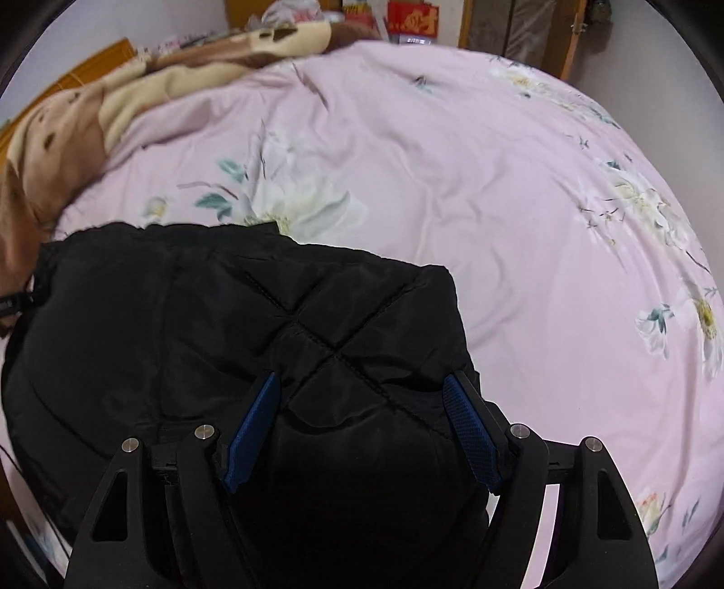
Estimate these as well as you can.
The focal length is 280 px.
[request] Depth to point x=164, y=124, please.
a) 7.5 centimeters
b) 3.5 centimeters
c) 35.1 centimeters
d) 16.2 centimeters
[reply] c
[request] Distance to point x=547, y=102 exceeds distance to the jacket @ x=225, y=317 by how much?
a) 24.1 centimeters
b) 14.3 centimeters
[reply] a
[request] Tell me the distance from the camera to point x=438, y=73.
a) 29.1 centimeters
b) 42.1 centimeters
[reply] b
[request] camera to point x=342, y=350 distance pls
a) 15.1 centimeters
b) 7.3 centimeters
[reply] a
